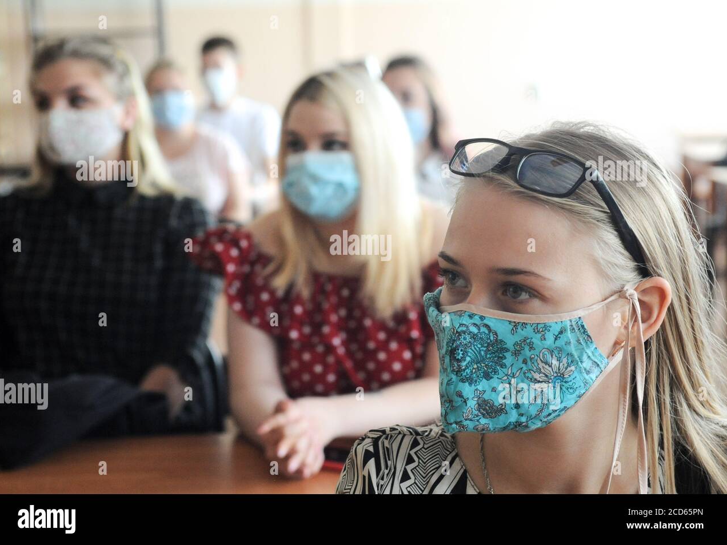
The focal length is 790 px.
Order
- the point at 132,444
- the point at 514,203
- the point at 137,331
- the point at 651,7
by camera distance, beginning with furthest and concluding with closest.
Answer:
the point at 651,7, the point at 137,331, the point at 132,444, the point at 514,203

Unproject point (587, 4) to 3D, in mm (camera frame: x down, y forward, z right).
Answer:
(-2099, 6167, 1750)

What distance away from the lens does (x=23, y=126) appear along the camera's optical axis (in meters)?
6.93

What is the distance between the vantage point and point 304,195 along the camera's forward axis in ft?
5.00

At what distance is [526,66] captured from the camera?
652 cm

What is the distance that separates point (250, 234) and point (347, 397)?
396 millimetres

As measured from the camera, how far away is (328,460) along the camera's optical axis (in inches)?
48.1

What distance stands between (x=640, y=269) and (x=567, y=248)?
3.7 inches

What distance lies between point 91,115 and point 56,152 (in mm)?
125

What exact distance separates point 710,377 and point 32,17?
22.9ft

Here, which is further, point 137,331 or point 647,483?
point 137,331

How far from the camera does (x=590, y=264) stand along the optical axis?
85 centimetres

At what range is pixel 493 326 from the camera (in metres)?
0.86

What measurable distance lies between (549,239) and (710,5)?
20.4ft

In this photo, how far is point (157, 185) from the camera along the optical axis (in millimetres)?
2041

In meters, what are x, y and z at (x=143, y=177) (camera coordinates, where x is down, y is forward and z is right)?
(-0.24, 2.03, -0.57)

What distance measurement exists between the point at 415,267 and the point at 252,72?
5.85 metres

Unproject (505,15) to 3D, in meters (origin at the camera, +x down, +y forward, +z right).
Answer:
(-2.14, 6.57, 1.18)

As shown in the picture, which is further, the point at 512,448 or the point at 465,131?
the point at 465,131

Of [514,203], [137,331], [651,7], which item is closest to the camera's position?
[514,203]

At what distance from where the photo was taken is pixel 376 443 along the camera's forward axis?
3.06ft

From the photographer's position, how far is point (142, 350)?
6.18 ft

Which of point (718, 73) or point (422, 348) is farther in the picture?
point (718, 73)
